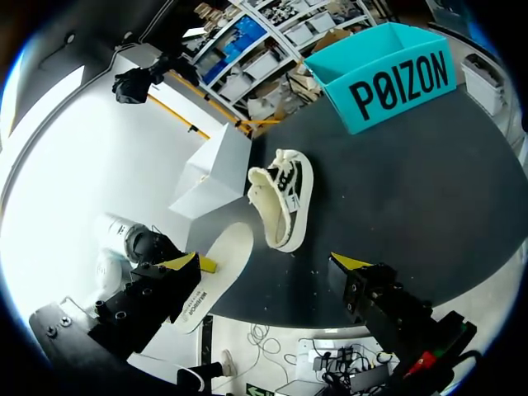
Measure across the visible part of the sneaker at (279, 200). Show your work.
Physical span ~ 13.4 cm
Opposite edges: (249, 199), (309, 201)
Span in the image = sqrt((309 - 249)**2 + (201 - 199)**2) = 60 px
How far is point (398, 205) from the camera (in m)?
0.244
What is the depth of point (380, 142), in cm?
31.9
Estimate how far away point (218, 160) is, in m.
0.551
